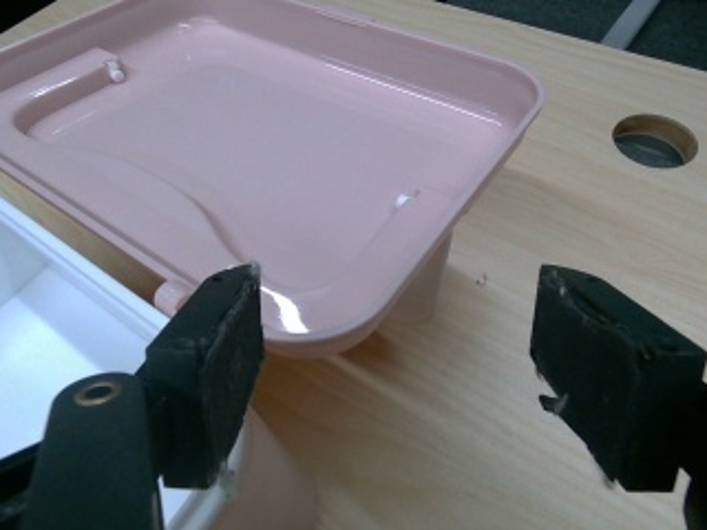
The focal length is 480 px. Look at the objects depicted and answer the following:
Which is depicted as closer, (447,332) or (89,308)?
(89,308)

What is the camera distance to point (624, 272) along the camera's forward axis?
0.255 m

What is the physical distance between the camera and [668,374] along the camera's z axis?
66mm

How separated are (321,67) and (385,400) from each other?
0.171 m

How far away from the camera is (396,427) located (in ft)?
0.729

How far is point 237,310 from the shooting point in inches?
3.19

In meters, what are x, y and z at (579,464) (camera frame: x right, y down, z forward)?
(0.098, 0.087, 0.207)

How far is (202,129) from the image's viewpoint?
224 mm

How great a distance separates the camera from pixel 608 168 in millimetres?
294

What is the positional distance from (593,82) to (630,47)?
1.275m

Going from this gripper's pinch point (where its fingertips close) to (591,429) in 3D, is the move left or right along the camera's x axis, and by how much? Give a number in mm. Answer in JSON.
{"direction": "right", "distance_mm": 30}

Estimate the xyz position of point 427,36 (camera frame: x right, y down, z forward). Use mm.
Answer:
(59, -184, 384)

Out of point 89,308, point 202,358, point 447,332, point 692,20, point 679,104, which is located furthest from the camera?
point 692,20

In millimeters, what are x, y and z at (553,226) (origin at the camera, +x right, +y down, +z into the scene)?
(114, -22, 274)

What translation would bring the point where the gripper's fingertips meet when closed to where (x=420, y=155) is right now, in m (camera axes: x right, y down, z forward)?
(0.019, -0.055, 0.090)

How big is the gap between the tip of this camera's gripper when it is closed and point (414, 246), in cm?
3.7

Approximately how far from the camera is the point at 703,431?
66mm

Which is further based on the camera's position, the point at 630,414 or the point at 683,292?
the point at 683,292

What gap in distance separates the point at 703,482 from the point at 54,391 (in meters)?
0.146

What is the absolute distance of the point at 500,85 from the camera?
0.200 meters

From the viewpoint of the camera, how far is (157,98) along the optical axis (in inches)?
9.42

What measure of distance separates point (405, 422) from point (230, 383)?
0.160 metres

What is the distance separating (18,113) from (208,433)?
21.8 centimetres

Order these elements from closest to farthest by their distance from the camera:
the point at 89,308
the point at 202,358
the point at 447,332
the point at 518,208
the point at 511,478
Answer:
the point at 202,358
the point at 89,308
the point at 511,478
the point at 447,332
the point at 518,208

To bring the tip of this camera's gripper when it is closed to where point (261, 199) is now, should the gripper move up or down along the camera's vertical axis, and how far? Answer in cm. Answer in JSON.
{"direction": "up", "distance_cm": 3.5}

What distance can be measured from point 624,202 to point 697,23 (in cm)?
153.5

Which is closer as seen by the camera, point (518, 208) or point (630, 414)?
point (630, 414)
